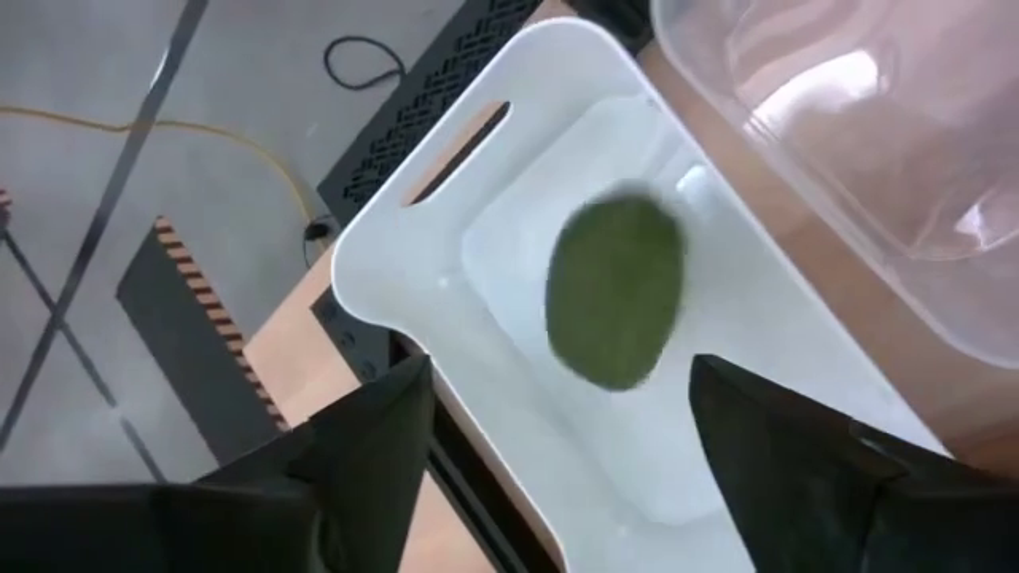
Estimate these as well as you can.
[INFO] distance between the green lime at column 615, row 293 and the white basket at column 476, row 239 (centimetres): 7.5
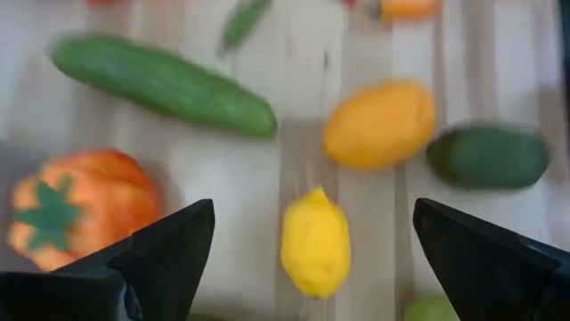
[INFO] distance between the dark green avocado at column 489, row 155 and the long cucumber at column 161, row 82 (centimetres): 22.4
